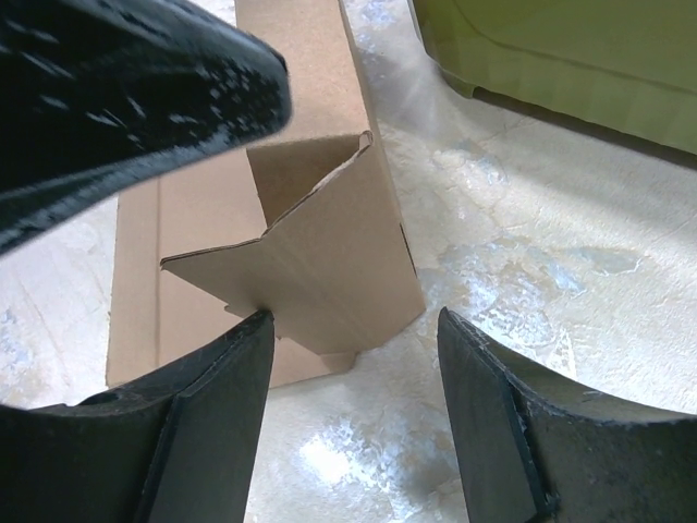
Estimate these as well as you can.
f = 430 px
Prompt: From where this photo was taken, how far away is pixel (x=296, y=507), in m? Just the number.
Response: 0.203

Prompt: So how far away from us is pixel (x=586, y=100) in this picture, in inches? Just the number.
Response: 7.5

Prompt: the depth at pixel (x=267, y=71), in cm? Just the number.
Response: 6.1

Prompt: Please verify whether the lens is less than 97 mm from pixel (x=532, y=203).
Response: no

